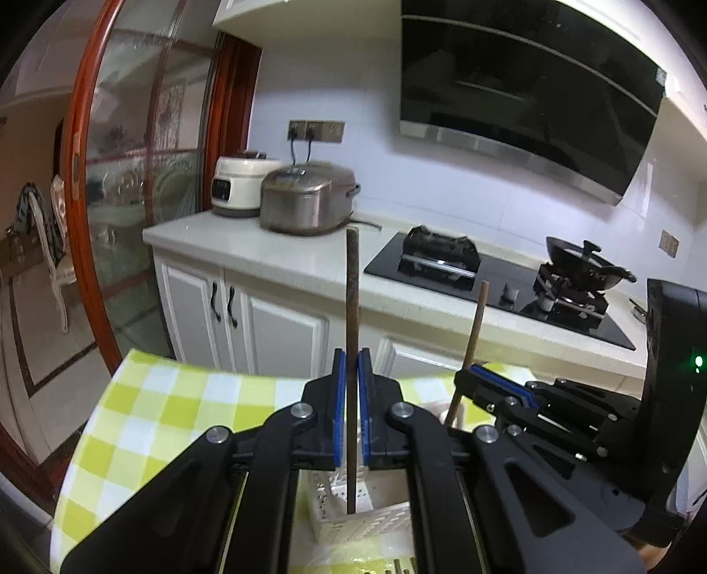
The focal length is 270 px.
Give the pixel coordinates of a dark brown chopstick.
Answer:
(351, 287)

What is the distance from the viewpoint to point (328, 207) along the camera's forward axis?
792 mm

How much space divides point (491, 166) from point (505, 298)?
1.913ft

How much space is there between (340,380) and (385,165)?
103.9 centimetres

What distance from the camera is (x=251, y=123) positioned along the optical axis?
1.073m

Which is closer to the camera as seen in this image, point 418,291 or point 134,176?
point 418,291

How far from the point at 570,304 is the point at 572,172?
48.2 centimetres

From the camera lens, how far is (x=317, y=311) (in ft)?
2.065

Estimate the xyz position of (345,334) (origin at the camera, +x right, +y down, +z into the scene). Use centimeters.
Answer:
(-1.6, 10.2, 62.7)

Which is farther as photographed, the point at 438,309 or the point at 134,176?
the point at 134,176

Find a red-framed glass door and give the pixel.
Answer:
(146, 177)

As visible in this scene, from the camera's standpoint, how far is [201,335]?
2.769 feet

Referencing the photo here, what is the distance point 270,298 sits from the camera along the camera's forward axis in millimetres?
660

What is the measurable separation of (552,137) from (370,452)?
1004mm

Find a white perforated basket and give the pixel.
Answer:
(376, 526)

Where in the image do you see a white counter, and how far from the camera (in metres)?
(265, 247), 0.683 metres

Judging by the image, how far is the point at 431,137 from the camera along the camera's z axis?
2.709ft

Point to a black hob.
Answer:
(499, 283)

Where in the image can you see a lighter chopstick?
[476,327]

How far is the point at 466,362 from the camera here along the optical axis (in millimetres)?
172

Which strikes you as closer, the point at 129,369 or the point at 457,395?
the point at 457,395

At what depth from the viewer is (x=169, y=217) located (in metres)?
1.007

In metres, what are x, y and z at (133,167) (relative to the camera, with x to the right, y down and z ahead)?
(-0.840, -0.474, 0.710)
